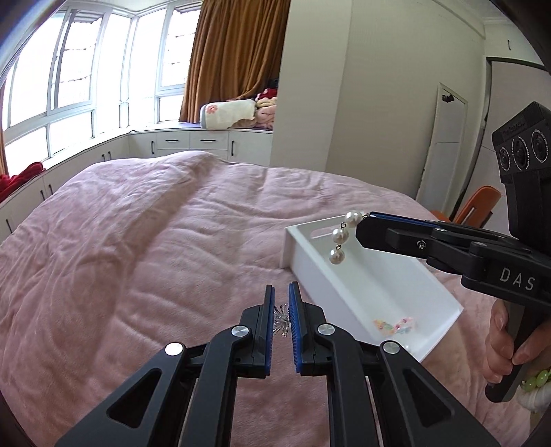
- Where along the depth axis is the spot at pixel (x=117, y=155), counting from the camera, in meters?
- 1.430 m
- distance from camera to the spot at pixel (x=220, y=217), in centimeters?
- 48.6 cm
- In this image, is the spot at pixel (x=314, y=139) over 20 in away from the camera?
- yes
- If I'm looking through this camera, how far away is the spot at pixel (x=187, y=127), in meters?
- 1.569 m
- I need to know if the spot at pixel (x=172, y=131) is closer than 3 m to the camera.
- yes
